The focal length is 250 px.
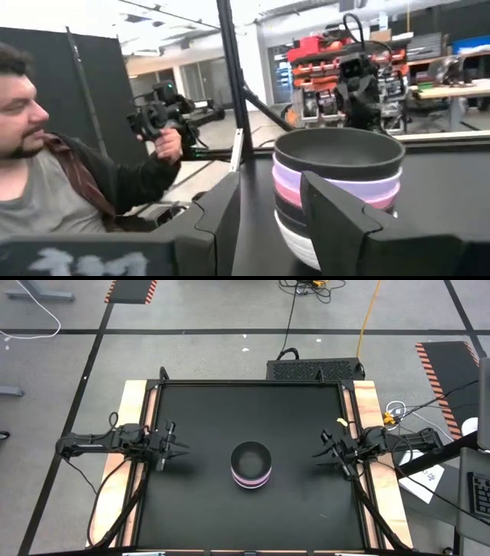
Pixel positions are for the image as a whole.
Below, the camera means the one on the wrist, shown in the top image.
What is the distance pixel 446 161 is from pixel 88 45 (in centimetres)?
278.8

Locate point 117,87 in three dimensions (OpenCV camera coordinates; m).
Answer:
(-1.338, -0.552, 2.563)

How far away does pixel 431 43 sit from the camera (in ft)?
11.352

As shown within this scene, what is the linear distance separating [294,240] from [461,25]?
4.812m

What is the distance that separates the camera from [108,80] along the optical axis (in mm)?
2471

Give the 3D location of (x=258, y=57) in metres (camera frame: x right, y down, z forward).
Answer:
(0.244, -1.613, 4.863)

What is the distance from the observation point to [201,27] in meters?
4.759

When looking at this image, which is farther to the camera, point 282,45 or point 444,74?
point 282,45

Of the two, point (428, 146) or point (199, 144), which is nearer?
point (428, 146)

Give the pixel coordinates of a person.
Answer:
(55, 184)

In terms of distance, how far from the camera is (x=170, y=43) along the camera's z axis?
4.857 m

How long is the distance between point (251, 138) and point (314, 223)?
735mm

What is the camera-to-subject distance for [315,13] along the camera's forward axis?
4460 mm

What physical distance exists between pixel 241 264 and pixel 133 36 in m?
5.385

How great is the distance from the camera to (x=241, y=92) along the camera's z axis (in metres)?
0.777

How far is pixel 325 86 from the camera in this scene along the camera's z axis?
91.63 inches

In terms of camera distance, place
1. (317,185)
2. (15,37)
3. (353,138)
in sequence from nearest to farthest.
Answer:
(317,185) < (353,138) < (15,37)

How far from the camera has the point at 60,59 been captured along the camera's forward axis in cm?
209.4

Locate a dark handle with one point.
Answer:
(158, 119)
